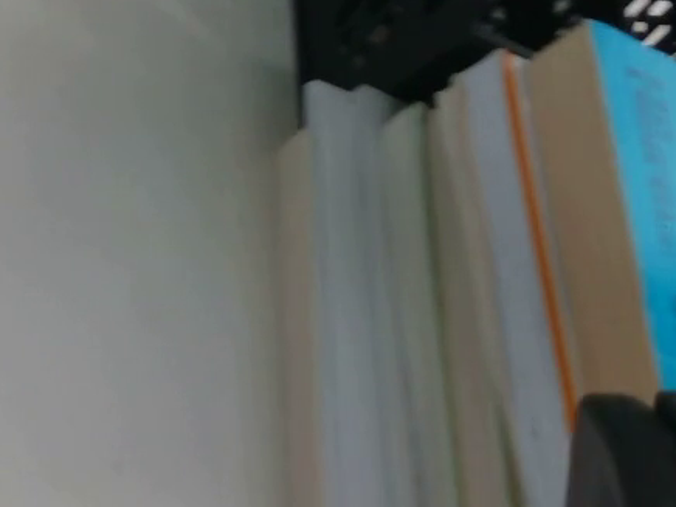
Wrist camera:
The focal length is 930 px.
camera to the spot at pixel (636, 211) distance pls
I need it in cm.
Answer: Around 26.8 centimetres.
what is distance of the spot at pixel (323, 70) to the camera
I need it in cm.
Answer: 40.2 centimetres, roughly.
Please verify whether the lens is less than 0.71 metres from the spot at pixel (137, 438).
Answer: yep
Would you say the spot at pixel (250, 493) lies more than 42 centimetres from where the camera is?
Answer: nope
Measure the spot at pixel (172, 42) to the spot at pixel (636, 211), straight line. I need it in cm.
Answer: The distance is about 19.7 centimetres.
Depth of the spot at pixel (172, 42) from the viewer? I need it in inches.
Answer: I'd say 14.7 inches.
